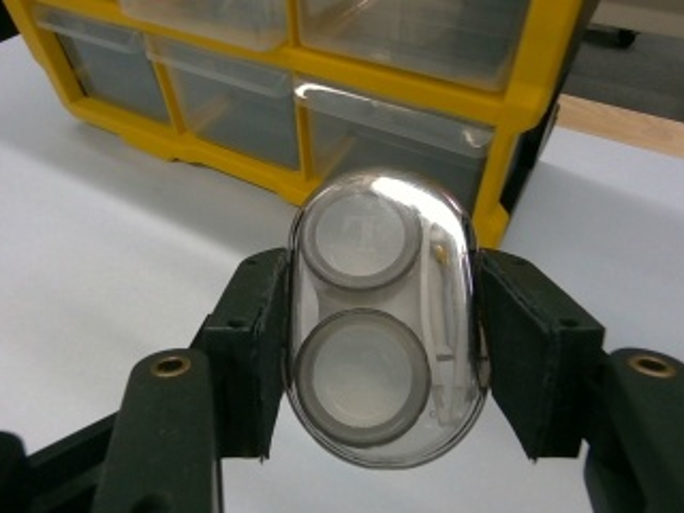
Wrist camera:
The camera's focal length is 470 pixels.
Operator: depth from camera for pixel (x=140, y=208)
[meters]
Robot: ~0.347 m
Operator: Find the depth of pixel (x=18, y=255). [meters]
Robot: ~0.318 m
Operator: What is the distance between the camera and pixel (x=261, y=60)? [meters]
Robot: ~0.262 m
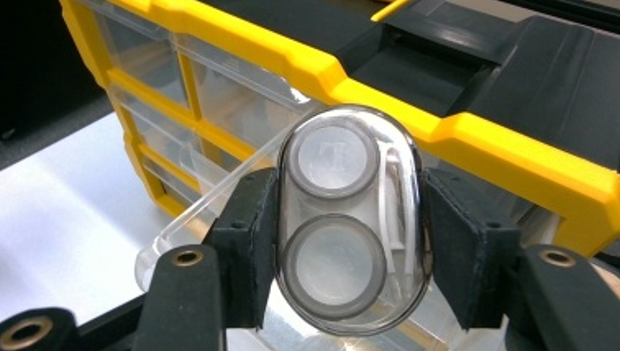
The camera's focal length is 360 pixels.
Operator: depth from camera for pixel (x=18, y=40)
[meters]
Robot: ~1.157 m
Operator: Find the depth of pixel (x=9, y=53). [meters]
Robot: ~1.152 m
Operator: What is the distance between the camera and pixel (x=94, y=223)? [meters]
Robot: ~0.473 m
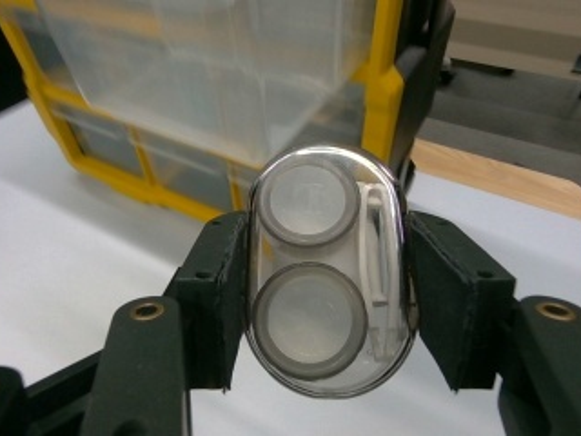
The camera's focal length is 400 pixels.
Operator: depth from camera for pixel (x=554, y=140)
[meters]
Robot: ~1.566 m
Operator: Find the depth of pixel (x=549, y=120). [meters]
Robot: ~1.663 m
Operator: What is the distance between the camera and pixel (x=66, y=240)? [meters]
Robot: ~0.423 m
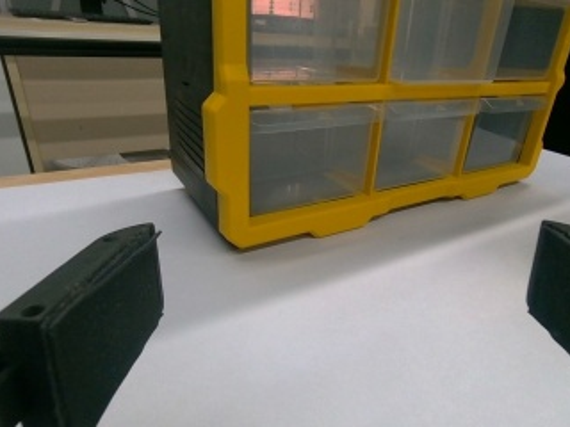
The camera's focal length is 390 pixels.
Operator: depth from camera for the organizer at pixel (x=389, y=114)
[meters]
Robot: ~0.299 m
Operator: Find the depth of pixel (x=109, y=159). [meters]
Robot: ~1.376 m
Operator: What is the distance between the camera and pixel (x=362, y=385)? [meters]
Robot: ~0.187 m
